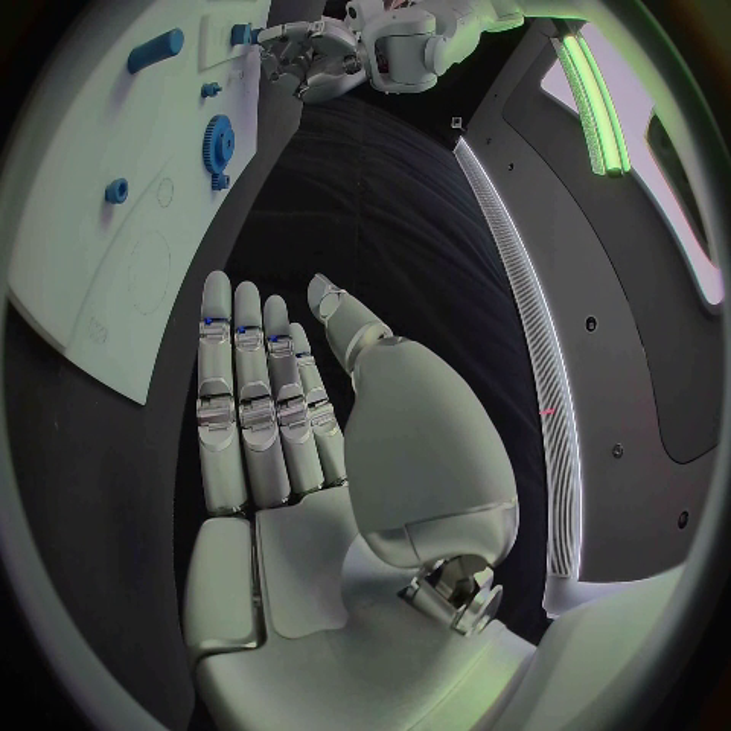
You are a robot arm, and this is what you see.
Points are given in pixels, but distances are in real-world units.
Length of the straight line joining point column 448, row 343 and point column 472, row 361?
Roughly 0.197 m.

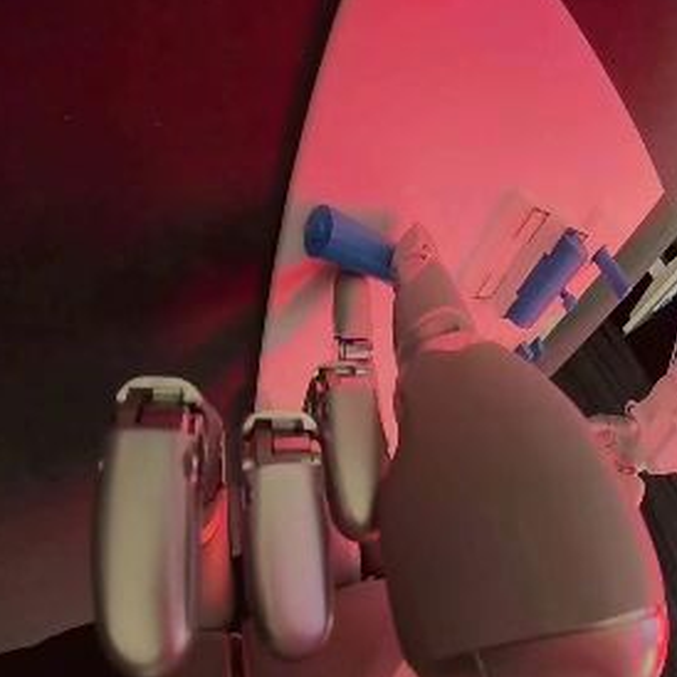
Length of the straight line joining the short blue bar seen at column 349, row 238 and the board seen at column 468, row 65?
Roughly 0.063 m.

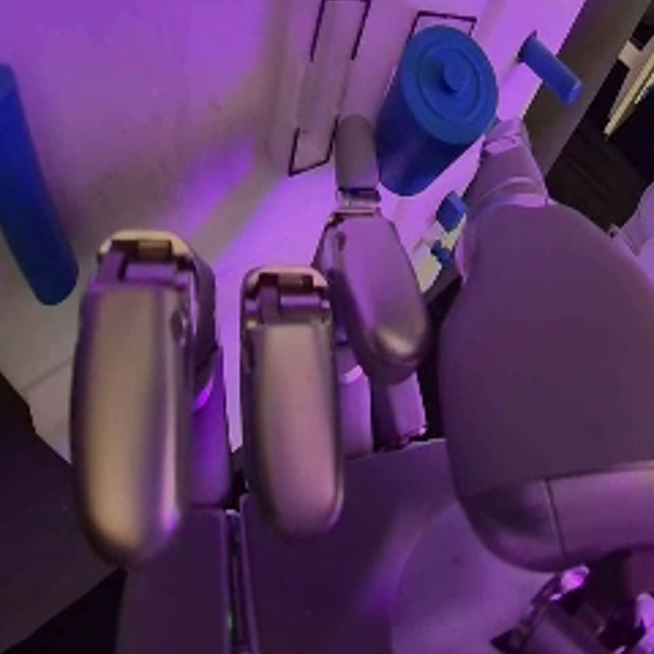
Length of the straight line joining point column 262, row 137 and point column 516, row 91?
Roughly 0.205 m.

